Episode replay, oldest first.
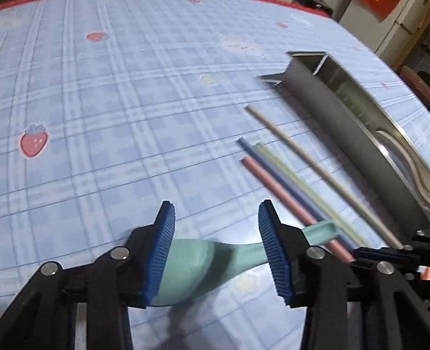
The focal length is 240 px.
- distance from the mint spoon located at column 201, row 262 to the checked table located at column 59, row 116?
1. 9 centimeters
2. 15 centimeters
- 2.
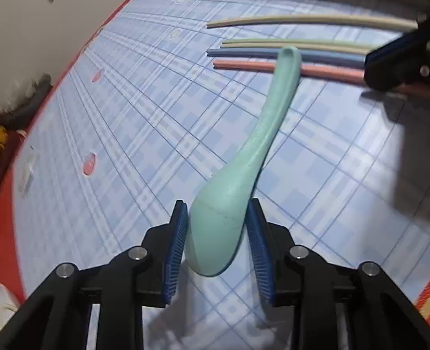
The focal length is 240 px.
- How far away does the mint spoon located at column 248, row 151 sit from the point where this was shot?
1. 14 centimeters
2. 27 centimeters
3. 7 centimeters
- 1.
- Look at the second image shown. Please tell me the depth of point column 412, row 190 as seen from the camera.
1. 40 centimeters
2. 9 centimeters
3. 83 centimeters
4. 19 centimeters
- 2.
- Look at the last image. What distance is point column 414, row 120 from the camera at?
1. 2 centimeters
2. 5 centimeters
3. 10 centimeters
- 3.
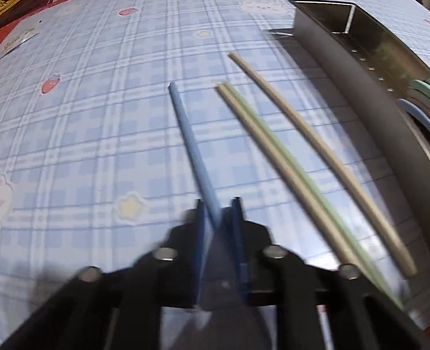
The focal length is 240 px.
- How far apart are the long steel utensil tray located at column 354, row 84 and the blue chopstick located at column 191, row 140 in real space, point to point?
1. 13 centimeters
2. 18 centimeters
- 1.
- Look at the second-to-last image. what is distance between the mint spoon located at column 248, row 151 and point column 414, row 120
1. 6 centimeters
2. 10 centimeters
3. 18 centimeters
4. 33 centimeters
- 2.
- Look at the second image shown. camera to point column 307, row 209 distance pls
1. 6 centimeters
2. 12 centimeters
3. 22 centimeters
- 2.
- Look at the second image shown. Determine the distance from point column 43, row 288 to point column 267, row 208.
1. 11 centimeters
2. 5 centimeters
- 1.
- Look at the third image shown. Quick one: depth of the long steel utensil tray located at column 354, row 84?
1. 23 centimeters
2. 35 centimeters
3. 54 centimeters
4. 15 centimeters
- 4.
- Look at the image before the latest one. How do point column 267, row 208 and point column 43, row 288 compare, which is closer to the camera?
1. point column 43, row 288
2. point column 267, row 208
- 1.
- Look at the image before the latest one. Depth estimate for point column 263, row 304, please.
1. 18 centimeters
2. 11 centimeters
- 2.
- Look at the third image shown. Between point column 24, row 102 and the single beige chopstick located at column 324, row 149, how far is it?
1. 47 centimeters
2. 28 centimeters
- 2.
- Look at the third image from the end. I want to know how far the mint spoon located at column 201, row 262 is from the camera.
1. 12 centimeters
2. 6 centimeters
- 1.
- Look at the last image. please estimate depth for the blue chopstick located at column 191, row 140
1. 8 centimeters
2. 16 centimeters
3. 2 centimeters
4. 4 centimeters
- 2.
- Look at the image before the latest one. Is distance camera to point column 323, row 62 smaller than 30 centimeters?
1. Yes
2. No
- 1.
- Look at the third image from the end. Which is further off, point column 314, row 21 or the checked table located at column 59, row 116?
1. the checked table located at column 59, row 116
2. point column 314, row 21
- 2.
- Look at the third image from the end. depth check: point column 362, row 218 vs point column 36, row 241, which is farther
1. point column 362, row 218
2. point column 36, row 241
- 1.
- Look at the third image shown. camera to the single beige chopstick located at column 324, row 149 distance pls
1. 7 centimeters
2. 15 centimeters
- 2.
